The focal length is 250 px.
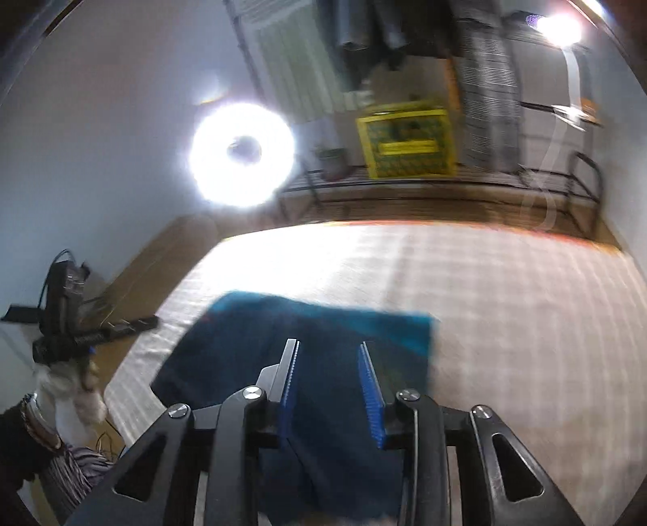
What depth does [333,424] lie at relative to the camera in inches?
9.01

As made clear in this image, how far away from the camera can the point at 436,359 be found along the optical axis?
27.8 centimetres

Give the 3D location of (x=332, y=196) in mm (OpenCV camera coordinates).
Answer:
(34, -473, 1387)

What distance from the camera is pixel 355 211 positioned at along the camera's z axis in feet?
4.066

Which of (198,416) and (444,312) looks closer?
(198,416)

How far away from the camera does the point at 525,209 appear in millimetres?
878

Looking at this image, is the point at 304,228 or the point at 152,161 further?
the point at 152,161

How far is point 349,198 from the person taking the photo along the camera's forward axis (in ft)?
4.376

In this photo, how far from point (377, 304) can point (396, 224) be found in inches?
8.97

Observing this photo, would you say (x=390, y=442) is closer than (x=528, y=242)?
Yes

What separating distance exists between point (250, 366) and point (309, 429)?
0.340 ft

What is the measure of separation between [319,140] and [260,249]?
72.4cm

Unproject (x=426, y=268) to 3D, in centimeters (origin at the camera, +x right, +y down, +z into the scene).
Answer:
(17.0, -1.8, 40.1)

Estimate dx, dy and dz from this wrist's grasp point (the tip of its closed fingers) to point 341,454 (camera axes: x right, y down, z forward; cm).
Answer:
(1.4, 13.9, 7.3)

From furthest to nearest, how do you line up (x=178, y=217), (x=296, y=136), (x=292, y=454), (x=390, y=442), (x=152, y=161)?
(x=178, y=217)
(x=152, y=161)
(x=296, y=136)
(x=292, y=454)
(x=390, y=442)

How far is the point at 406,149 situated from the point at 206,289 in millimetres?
826

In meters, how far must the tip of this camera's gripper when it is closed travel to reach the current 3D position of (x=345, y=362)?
0.161

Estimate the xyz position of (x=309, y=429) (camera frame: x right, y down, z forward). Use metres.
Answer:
(-0.018, 0.161, 0.230)

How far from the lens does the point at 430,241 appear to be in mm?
448

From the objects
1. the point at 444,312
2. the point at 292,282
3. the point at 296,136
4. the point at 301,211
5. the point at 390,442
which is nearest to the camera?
the point at 390,442

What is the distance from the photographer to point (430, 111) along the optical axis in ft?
2.204

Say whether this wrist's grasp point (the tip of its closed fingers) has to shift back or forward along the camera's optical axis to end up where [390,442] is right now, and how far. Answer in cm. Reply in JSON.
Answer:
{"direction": "back", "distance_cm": 6.4}

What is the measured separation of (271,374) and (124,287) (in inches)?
93.26

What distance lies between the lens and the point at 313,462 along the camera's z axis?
20.2 centimetres

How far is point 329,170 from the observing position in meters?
1.074

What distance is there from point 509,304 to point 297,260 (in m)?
0.422

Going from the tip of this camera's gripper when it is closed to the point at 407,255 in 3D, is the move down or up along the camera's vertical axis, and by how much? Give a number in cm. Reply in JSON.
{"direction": "up", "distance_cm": 7.8}
